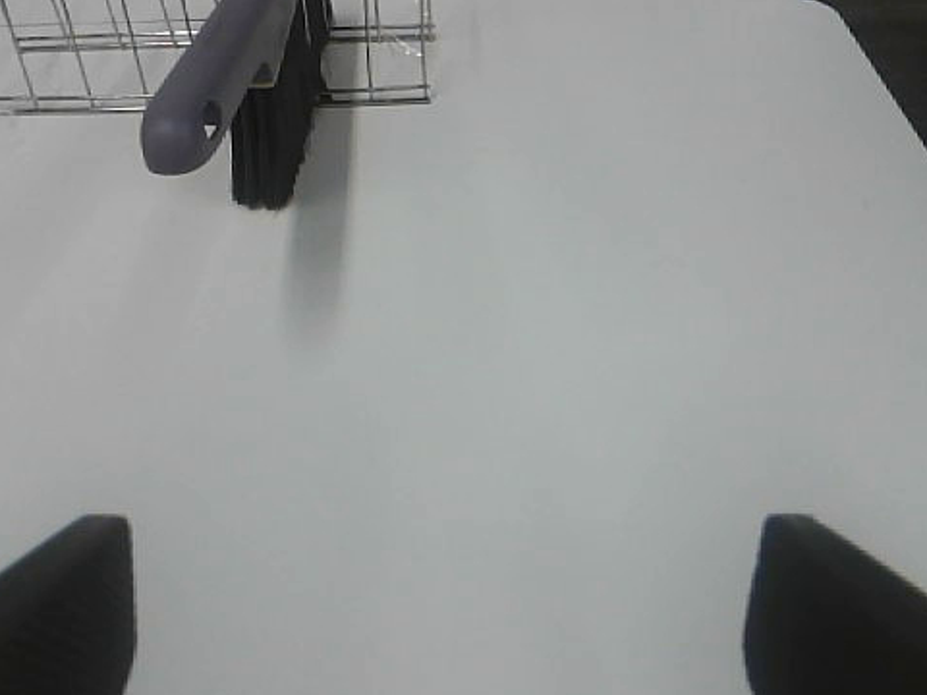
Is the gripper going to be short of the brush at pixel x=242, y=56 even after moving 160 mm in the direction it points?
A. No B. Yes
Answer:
B
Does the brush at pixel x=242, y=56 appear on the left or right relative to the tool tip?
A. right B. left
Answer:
B
